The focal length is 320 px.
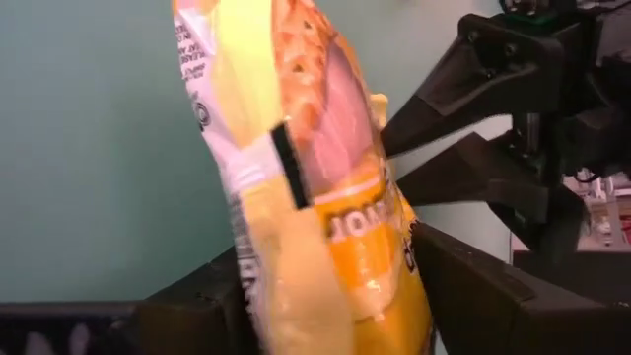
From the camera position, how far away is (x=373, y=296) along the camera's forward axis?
0.064m

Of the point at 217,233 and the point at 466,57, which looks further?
the point at 466,57

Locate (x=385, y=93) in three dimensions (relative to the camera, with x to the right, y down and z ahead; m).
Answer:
(0.039, -0.052, 0.188)

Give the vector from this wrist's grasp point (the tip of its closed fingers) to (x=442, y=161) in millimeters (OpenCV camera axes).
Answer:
(55, -29, 57)

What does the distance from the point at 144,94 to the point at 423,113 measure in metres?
0.102

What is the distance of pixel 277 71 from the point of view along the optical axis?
0.061 meters

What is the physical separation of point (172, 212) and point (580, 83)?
0.519 ft

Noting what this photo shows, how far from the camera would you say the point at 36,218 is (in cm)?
7.1

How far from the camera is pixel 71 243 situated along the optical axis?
0.243 ft

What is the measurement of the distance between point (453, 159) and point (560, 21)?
72 millimetres

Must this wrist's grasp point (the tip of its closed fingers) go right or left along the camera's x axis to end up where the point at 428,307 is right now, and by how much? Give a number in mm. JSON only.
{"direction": "right", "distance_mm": 20}

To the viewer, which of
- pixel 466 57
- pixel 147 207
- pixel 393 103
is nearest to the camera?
pixel 147 207

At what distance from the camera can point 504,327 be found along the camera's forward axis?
2.40 inches

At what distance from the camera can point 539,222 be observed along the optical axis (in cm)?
16.7

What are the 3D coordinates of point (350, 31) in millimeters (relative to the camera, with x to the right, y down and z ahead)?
(18, -82, 175)

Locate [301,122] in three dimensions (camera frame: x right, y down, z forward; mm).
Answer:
(-3, -11, 62)

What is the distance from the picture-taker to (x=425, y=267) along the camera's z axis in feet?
0.303

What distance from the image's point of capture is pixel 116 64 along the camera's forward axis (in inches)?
3.43

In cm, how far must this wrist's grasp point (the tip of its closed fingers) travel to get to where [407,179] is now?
6.6

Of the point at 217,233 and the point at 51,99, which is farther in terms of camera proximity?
the point at 217,233

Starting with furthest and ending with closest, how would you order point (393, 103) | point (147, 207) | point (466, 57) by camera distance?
point (393, 103) > point (466, 57) > point (147, 207)

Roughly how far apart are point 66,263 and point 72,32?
0.058 meters

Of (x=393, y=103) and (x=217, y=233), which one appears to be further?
(x=393, y=103)

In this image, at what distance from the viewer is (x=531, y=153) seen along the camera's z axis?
155mm

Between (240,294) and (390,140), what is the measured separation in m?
0.092

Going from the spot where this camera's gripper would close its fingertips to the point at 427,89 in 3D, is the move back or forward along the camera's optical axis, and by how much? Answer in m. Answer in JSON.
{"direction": "forward", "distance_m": 0.029}

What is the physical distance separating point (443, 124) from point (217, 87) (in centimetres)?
9.7
